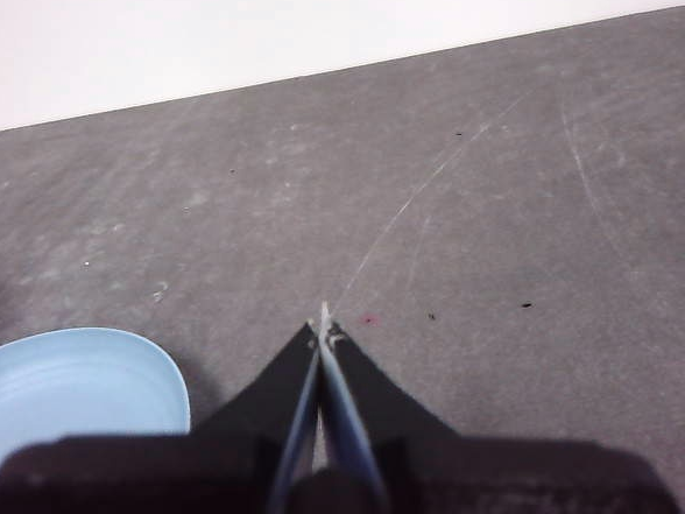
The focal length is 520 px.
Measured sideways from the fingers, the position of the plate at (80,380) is 14.1 centimeters to the left.
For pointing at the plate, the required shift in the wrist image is down.
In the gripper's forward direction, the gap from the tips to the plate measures 14.2 centimeters.
